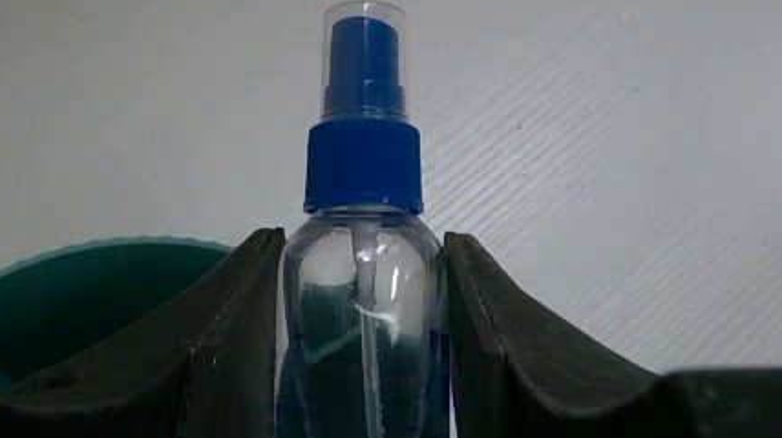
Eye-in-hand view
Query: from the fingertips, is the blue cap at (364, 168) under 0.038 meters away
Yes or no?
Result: Yes.
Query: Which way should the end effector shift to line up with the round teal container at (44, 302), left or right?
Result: Left.
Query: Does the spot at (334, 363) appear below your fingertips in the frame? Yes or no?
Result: Yes.
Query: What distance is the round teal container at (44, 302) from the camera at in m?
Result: 0.175 meters.
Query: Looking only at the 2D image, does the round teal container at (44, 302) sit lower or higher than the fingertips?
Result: Lower.
